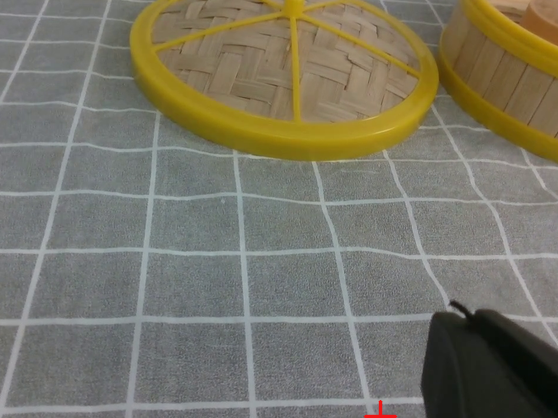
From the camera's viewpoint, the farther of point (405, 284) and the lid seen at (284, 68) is the lid seen at (284, 68).
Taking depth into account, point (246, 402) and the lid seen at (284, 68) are 215 millimetres apart.
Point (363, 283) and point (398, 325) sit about 27 millimetres from each other.
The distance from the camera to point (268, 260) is 268 millimetres.
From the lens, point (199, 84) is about 334 millimetres away.
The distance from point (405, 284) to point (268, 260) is 69 millimetres.
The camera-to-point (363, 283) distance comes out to 266 millimetres.
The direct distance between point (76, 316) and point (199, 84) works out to 168 millimetres.
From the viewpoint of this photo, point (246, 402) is 214 millimetres away.
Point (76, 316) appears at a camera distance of 230 millimetres.
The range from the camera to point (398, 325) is 251 millimetres.
